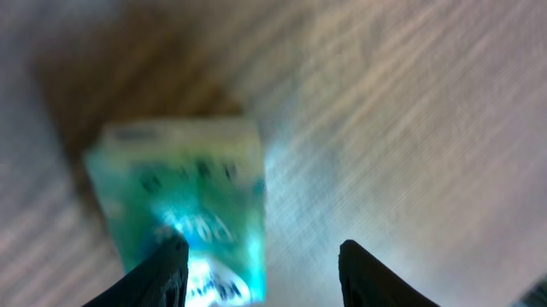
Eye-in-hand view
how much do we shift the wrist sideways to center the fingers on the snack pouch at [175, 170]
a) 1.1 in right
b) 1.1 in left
b
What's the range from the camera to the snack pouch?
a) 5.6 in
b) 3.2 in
b
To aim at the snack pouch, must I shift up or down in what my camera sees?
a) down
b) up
b
